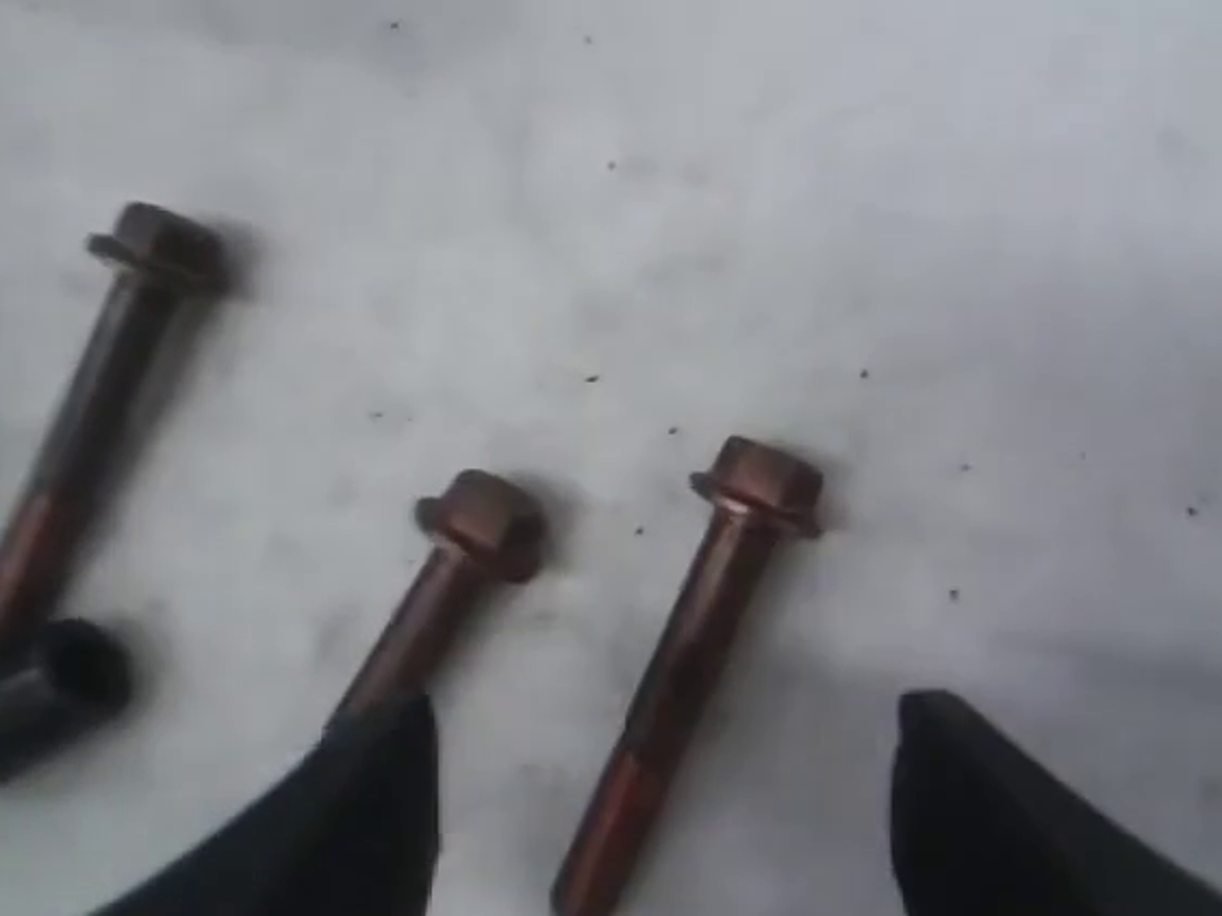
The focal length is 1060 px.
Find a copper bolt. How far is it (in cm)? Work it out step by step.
Position in the image: (673, 684)
Opposite edges: (628, 882), (774, 448)
Span in the image = √((774 − 628)² + (882 − 448)²) = 458 px
True span ≈ 7.0 cm
Depth = focal length × true span ÷ span in the image = 1060 × 7.0 ÷ 458 = 16.2 cm
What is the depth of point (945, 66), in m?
0.16
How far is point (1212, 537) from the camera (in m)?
0.15
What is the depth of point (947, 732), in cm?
10.4
